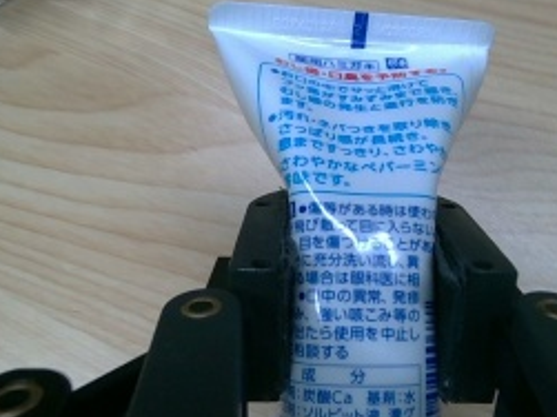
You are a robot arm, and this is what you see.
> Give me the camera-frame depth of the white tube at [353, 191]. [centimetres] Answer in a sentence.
The estimated depth of the white tube at [353, 191] from the camera is 8.8cm.
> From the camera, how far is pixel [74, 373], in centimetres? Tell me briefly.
In camera coordinates, pixel [74, 373] has a depth of 15.0cm.
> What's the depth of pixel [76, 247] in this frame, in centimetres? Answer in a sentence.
Seen from the camera, pixel [76, 247] lies at a depth of 16.4cm.
